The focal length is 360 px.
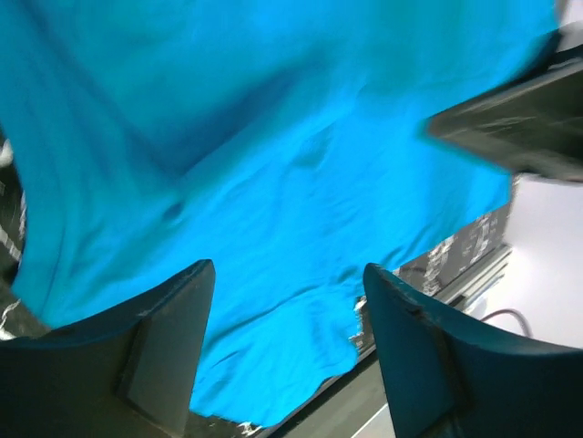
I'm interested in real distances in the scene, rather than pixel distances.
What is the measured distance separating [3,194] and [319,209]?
0.209m

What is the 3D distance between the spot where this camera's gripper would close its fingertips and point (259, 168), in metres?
0.105

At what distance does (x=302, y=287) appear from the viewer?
1.053ft

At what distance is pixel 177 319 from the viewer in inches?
3.99

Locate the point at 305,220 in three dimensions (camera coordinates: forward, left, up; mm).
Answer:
(295, -11, 2)

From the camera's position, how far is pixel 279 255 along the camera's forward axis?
0.942 ft

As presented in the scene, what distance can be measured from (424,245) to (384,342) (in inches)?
14.74

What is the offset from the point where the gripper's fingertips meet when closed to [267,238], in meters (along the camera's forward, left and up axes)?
(0.123, 0.018, 0.007)

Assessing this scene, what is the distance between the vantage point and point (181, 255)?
8.96 inches

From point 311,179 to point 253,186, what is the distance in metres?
0.055

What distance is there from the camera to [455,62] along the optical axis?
1.179 feet

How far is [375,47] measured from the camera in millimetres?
277

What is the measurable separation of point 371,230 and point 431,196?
114mm

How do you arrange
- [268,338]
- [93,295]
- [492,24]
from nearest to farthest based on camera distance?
[93,295], [268,338], [492,24]

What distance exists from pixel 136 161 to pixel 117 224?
1.43 inches

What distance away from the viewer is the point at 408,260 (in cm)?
44.0

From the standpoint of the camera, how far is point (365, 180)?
0.330m

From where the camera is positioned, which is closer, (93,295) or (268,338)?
(93,295)

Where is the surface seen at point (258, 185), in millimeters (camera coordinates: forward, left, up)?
(249, 24, 26)

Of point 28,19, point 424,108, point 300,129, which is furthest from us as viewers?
point 424,108

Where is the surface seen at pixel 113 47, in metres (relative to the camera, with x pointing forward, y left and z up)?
(0.164, 0.084, 0.081)

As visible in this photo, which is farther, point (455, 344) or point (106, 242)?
point (106, 242)

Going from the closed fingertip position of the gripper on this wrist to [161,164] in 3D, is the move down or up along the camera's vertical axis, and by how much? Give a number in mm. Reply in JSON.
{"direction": "up", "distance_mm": 52}

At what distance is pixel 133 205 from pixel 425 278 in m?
0.427

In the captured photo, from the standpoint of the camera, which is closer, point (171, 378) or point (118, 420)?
point (118, 420)

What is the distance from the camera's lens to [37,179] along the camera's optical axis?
0.536 ft

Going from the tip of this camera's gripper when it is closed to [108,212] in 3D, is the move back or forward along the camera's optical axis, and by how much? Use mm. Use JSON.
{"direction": "forward", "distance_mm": 40}
